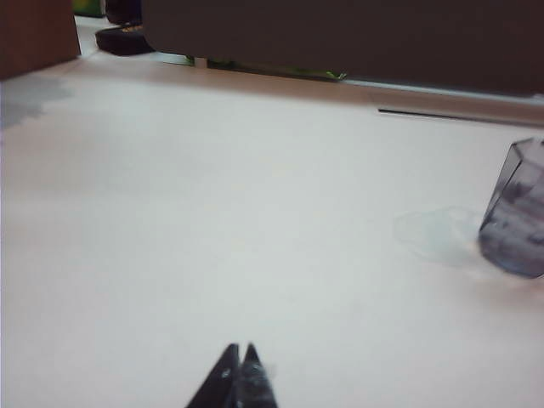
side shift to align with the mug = Right by 8.0 inches.
